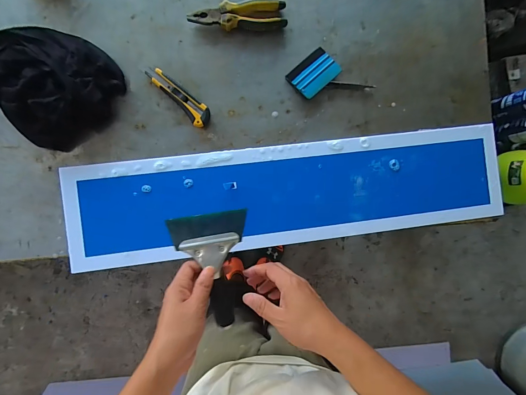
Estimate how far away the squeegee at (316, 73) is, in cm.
59.6
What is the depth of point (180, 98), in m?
0.558
